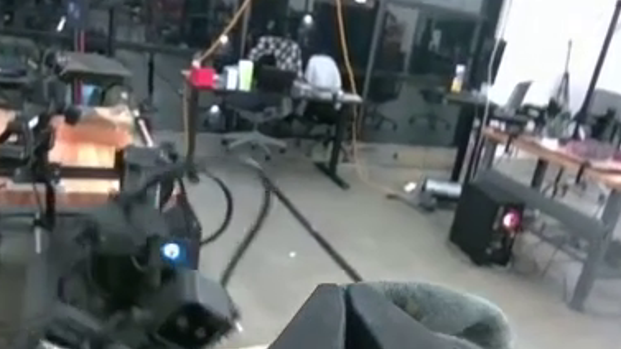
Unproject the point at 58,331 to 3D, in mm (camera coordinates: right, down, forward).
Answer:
(-154, 96, 316)

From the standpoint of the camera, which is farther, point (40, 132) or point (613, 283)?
point (613, 283)

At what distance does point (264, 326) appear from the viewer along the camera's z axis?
253.3 centimetres

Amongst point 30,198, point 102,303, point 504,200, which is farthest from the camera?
point 504,200

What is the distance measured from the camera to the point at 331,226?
3892 mm

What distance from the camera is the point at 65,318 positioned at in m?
0.318

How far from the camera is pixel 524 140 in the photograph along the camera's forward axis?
361.7 centimetres

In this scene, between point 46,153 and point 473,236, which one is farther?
point 473,236

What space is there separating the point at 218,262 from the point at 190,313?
278.7 centimetres

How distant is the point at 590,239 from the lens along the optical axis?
10.314ft

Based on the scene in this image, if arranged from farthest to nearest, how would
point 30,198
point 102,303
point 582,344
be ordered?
point 582,344 → point 30,198 → point 102,303

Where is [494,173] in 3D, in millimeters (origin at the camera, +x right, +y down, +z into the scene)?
(1334, 0, 3905)

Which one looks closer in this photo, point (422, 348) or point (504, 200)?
point (422, 348)

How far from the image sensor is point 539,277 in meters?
3.512

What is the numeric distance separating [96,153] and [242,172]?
9.418 feet

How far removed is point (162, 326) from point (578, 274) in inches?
143.49

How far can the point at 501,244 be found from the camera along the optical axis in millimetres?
3558

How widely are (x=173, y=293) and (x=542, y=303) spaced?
3225mm

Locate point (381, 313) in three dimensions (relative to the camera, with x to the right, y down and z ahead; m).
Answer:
(0.012, 0.023, 0.087)

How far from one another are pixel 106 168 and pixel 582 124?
312.9 centimetres

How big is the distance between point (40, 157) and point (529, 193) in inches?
118.71

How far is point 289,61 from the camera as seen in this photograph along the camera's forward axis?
188.34 inches

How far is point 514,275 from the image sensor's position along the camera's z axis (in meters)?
3.465
